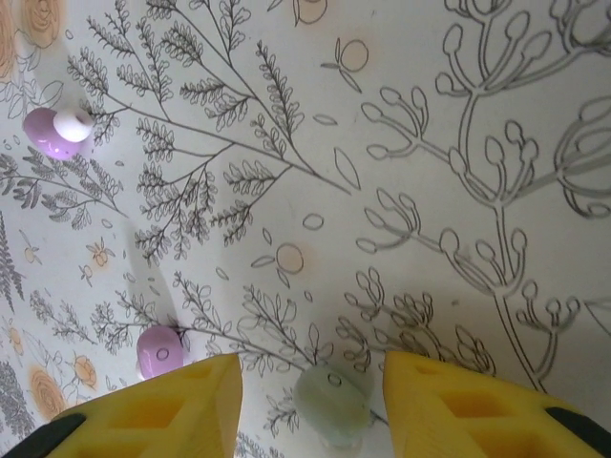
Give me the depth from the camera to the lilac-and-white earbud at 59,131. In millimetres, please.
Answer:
131 millimetres
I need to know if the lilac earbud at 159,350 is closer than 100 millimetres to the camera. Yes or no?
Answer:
No
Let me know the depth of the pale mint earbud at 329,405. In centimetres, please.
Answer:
9.8 centimetres
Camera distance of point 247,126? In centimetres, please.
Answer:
10.4 centimetres
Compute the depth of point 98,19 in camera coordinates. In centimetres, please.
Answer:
12.6 centimetres
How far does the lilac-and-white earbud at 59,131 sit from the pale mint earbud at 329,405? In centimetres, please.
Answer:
12.9 centimetres
